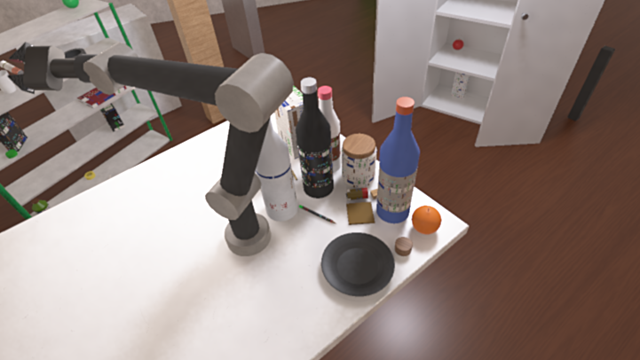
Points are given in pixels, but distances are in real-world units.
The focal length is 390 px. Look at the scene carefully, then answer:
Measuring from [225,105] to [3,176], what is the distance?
238.6 centimetres

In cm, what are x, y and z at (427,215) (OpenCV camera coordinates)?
(22.3, 7.4, 80.5)

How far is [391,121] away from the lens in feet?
7.550

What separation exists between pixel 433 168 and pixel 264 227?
4.525 feet

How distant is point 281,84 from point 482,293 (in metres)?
1.353

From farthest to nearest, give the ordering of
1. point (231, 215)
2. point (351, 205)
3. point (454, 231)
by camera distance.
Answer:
point (351, 205), point (454, 231), point (231, 215)

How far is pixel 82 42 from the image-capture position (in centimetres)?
197.8

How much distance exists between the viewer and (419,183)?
1948 mm

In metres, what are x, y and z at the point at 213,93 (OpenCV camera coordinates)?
(-0.152, -0.124, 0.545)

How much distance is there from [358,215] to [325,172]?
12.4 cm

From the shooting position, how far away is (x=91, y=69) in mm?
753

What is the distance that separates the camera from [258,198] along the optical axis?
3.095ft

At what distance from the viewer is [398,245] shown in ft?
2.631

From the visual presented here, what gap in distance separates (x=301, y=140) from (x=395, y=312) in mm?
968

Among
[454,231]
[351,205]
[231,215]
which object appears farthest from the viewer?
[351,205]

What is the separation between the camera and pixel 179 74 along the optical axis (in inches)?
23.29

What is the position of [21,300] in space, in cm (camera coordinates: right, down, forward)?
(-61.9, 25.0, 79.0)

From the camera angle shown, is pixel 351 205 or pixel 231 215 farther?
pixel 351 205

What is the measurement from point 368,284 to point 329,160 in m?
0.278

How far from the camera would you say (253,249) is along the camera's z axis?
813 mm

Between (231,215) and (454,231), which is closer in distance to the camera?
(231,215)

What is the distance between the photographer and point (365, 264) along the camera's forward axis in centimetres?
79.5
